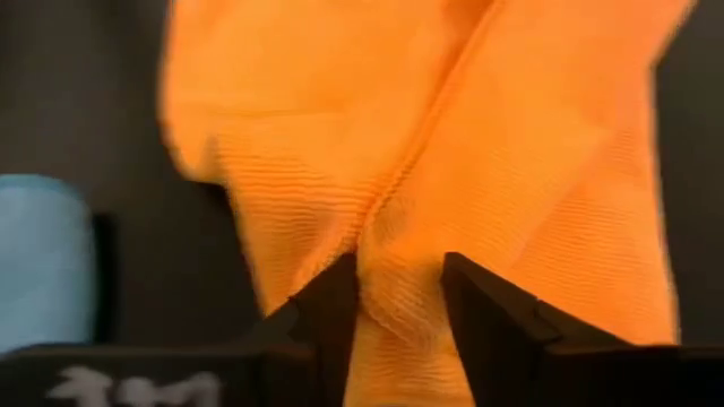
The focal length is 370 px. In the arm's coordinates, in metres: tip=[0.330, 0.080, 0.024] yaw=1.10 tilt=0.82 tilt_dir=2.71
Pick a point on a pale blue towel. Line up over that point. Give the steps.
Pale blue towel: at (46, 231)
Where the gripper would land: (399, 267)
Gap right in the picture ~ -0.128 m
Gap up in the picture ~ 0.018 m
Picture right, in the arm's axes = (cos(yaw), sin(yaw)) = (cos(1.10), sin(1.10)) = (0.454, 0.891)
Picture up, in the arm's axes = (-sin(yaw), cos(yaw)) = (-0.891, 0.454)
Move = gap right * picture right + gap up * picture up = -0.128 * (0.454, 0.891) + 0.018 * (-0.891, 0.454) = (-0.074, -0.106) m
Target = tip + move = (0.330, 0.080) + (-0.074, -0.106) = (0.256, -0.026) m
Length of the move = sqrt((-0.074)**2 + (-0.106)**2) = 0.129 m
Lined up before moving (within 0.02 m)? 0.129 >= 0.02, so no
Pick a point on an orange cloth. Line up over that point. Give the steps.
Orange cloth: at (419, 129)
Where the gripper would land: (399, 267)
Gap right in the picture ~ 0.008 m
Gap up in the picture ~ 0.046 m
Picture right, in the arm's axes = (cos(yaw), sin(yaw)) = (cos(1.10), sin(1.10)) = (0.454, 0.891)
Picture up, in the arm's axes = (-sin(yaw), cos(yaw)) = (-0.891, 0.454)
Move = gap right * picture right + gap up * picture up = 0.008 * (0.454, 0.891) + 0.046 * (-0.891, 0.454) = (-0.037, 0.028) m
Target = tip + move = (0.330, 0.080) + (-0.037, 0.028) = (0.293, 0.108) m
Length of the move = sqrt((-0.037)**2 + 0.028**2) = 0.046 m
Lined up before moving (within 0.02 m)? 0.046 >= 0.02, so no
